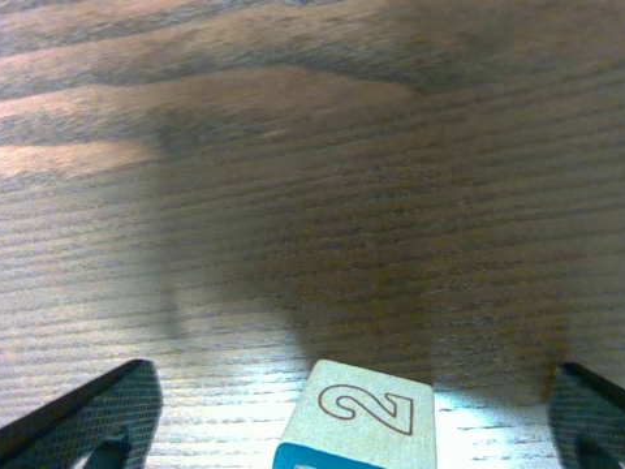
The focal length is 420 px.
Q: Would point (x=104, y=170) be farther from the viewpoint than point (x=21, y=386)?
a. No
b. Yes
A: a
Q: From where this photo was taken, how far away is point (x=227, y=416)?
a. 3.3 inches
b. 4.6 inches
c. 6.4 inches
A: b
Q: Report the depth value at point (x=365, y=220).
a. 1.2 inches
b. 3.8 inches
c. 0.7 inches
d. 2.1 inches
A: b
Q: Looking at this photo, what's the depth of point (x=333, y=229)?
a. 3.9 inches
b. 2.2 inches
A: a
